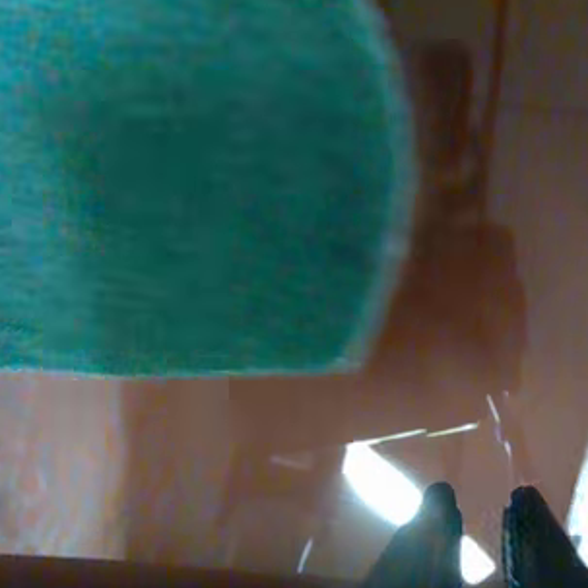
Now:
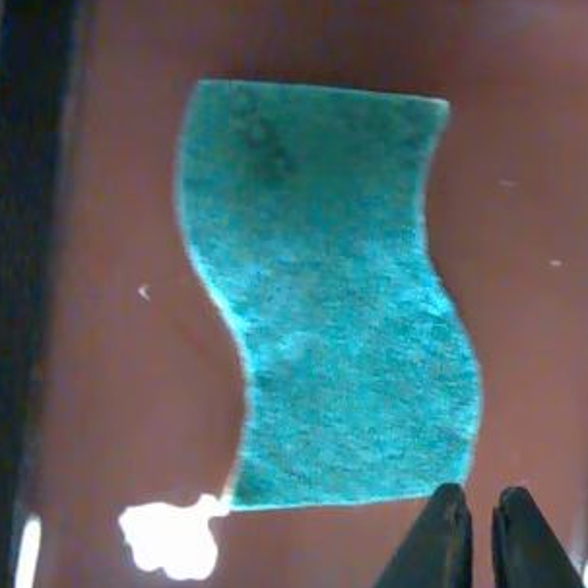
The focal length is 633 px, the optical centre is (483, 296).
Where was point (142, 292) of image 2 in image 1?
out of view
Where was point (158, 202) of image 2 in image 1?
out of view
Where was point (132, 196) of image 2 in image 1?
out of view
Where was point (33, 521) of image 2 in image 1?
out of view
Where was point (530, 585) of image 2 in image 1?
on the gripper
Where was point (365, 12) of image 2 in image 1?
out of view
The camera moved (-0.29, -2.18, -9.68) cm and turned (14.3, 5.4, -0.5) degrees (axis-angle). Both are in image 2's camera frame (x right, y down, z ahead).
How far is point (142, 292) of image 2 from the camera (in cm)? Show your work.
Same point in image 1: out of view, so can't triangulate
Depth ≈ 18.1 cm
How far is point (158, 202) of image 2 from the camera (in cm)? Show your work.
Same point in image 1: out of view, so can't triangulate
Depth ≈ 18.0 cm
